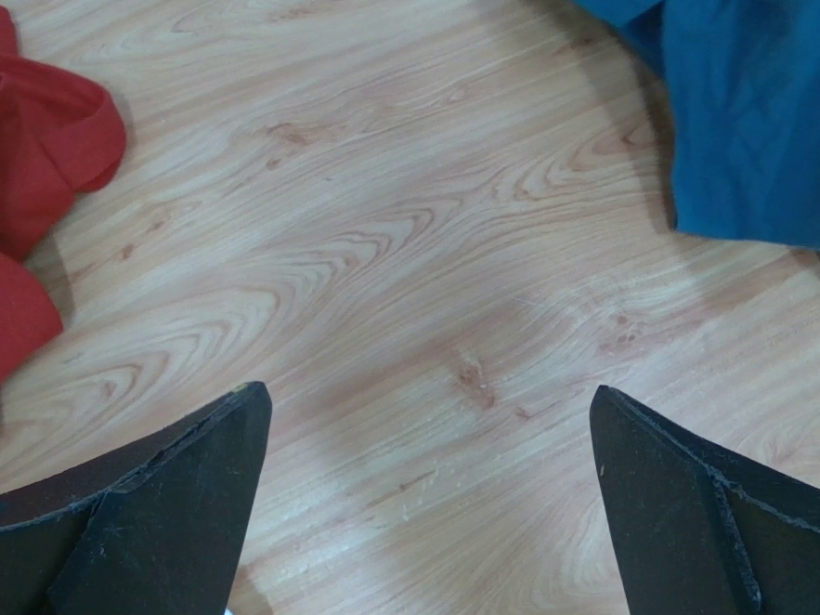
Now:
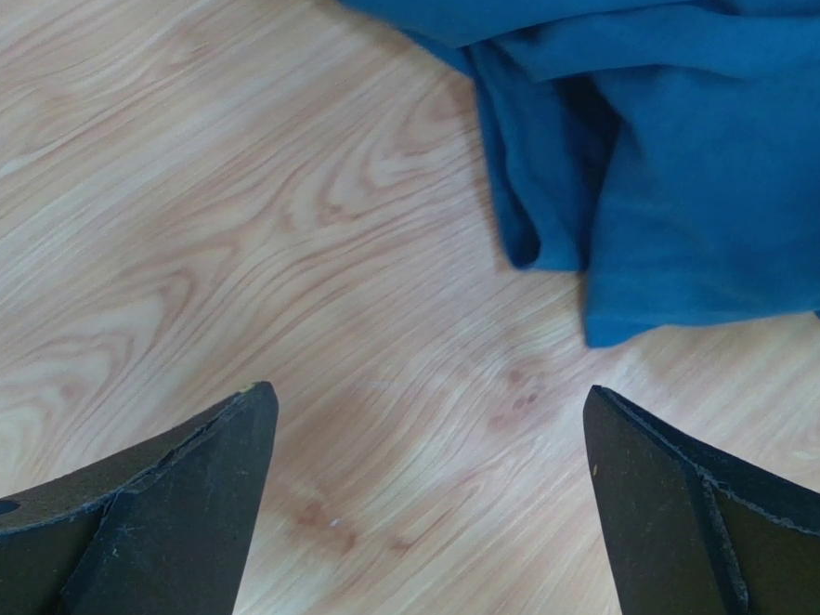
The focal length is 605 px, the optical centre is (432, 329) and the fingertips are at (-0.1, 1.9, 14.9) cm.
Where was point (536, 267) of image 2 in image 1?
[653, 252]
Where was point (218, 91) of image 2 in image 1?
[473, 117]
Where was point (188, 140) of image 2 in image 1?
[449, 140]
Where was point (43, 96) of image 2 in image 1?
[381, 105]
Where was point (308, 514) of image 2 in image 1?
[468, 375]
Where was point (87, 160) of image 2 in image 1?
[394, 141]
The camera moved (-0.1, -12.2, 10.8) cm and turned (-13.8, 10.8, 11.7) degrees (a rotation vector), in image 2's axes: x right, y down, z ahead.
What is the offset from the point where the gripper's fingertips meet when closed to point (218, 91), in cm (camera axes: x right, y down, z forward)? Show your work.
In image 1: (473, 117)
Lens distortion: small
With the camera's turn undone = (473, 117) rotated by (13.8, -10.8, -11.7) degrees = (290, -61)
Parallax in y = -61 − 91 = -152 px
Pixels from centre = -61 − 329 = -390 px
Depth = (focal length × move down − pixels from centre × move ahead) ÷ parallax = (605 × (-12.2) − (-390) × 10.8) ÷ (-152) = (-7381 − (-4212)) ÷ (-152) = -3169 ÷ (-152) = 20.8 cm
Right of the camera = (x − centre x) × depth ÷ focal length = (218 − 432) × 20.8 ÷ 605 = -7.4 cm
Down from the camera = (y − centre y) × depth ÷ focal length = (91 − 329) × 20.8 ÷ 605 = -8.2 cm
Offset = (right, down, depth) − fingertips = (-7.4, -8.2, 20.8) − (-0.1, 1.9, 14.9) = (-7.3, -10.1, 5.9) cm
Between the fingers? no
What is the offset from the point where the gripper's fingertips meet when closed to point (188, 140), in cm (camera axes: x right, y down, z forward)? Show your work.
In image 1: (449, 140)
Lens distortion: small
With the camera's turn undone = (449, 140) rotated by (13.8, -10.8, -11.7) degrees = (269, -29)
Parallax in y = -29 − 140 = -169 px
Pixels from centre = -29 − 329 = -358 px
Depth = (focal length × move down − pixels from centre × move ahead) ÷ parallax = (605 × (-12.2) − (-358) × 10.8) ÷ (-169) = (-7381 − (-3866.4)) ÷ (-169) = -3514.6 ÷ (-169) = 20.8 cm
Right of the camera = (x − centre x) × depth ÷ focal length = (188 − 432) × 20.8 ÷ 605 = -8.4 cm
Down from the camera = (y − centre y) × depth ÷ focal length = (140 − 329) × 20.8 ÷ 605 = -6.5 cm
Offset = (right, down, depth) − fingertips = (-8.4, -6.5, 20.8) − (-0.1, 1.9, 14.9) = (-8.3, -8.4, 5.9) cm
Between the fingers? no
